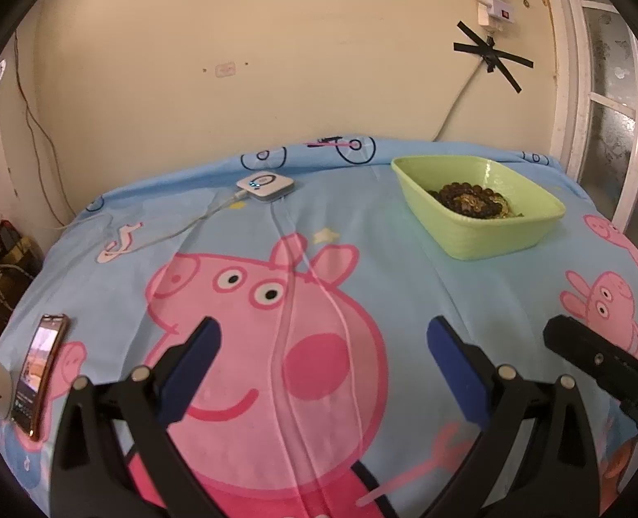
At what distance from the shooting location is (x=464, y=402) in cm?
7.0

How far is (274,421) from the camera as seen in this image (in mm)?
121

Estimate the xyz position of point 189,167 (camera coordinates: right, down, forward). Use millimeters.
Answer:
(-253, -176, 423)

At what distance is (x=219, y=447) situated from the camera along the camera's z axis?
4.23 inches

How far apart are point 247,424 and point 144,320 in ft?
0.458

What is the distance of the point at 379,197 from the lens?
0.313m

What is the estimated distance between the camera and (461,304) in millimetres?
169

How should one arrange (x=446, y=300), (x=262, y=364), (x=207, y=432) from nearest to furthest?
(x=207, y=432), (x=262, y=364), (x=446, y=300)

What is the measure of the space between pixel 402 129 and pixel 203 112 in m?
0.364

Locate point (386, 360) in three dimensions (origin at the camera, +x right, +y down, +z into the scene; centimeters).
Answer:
(4.2, 6.3, 14.6)

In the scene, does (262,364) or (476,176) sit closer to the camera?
(262,364)

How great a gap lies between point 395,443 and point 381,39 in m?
0.510

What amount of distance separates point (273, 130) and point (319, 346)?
37.9cm

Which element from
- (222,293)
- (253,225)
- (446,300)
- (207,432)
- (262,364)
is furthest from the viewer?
(253,225)

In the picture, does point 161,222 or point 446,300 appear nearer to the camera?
point 446,300

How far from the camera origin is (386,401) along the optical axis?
0.125 metres

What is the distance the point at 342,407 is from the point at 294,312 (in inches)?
3.12

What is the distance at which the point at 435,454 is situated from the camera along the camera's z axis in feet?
0.307

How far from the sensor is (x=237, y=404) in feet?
0.427

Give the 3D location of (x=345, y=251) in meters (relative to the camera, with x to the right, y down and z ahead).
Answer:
(0.024, -0.007, 0.234)

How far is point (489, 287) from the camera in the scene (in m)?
0.178

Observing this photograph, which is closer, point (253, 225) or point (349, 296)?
point (349, 296)

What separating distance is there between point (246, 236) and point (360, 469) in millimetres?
243
